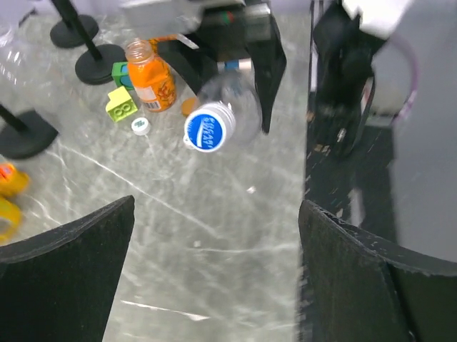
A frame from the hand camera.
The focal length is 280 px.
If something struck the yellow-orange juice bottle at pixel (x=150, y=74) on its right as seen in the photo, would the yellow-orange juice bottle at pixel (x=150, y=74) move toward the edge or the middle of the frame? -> The edge.
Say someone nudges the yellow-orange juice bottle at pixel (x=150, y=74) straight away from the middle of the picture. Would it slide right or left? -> Left.
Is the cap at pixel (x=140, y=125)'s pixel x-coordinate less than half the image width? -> Yes.
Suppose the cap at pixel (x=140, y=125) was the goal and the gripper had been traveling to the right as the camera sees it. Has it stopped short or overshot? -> Overshot.
